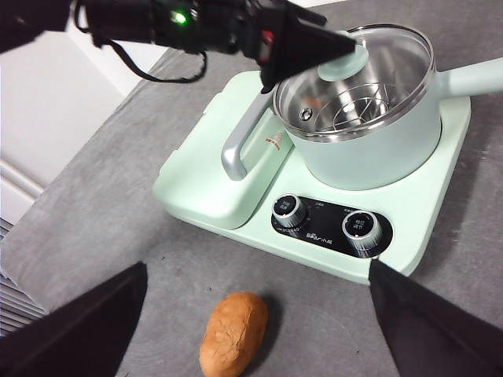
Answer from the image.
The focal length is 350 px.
Could a small leftward step, from the camera's view, help line the gripper up with the small steamer at column 369, row 150?
A. no
B. yes
A. no
To carry the orange-brown potato at column 233, row 334 over to the small steamer at column 369, row 150, should the arm head toward the left side of the frame?
A. yes
B. no
B. no
